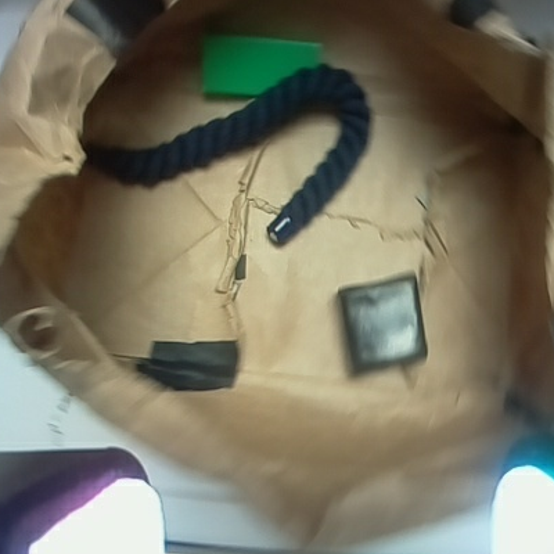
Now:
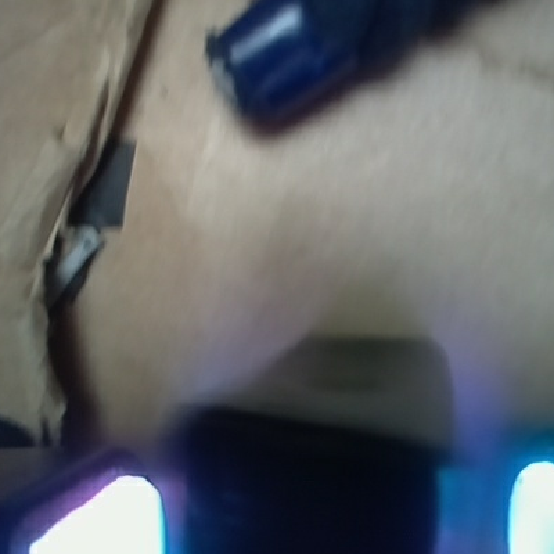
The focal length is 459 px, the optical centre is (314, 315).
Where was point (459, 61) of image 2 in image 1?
[323, 218]
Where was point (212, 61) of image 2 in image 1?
[269, 232]
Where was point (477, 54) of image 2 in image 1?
[327, 215]
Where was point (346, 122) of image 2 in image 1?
[300, 238]
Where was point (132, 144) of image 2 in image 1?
[245, 255]
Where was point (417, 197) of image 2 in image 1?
[322, 253]
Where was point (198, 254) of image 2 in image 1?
[269, 280]
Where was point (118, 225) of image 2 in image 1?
[245, 277]
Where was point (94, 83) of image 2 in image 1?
[235, 241]
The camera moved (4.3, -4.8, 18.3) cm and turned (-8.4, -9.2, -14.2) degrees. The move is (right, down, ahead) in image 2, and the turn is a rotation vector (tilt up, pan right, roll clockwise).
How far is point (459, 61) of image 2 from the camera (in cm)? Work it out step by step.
In image 1: (323, 218)
Lens distortion: too large to triangulate
Estimated depth: about 6.3 cm
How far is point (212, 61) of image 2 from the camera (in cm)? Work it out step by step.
In image 1: (269, 232)
Lens distortion: too large to triangulate
Estimated depth: about 5.5 cm
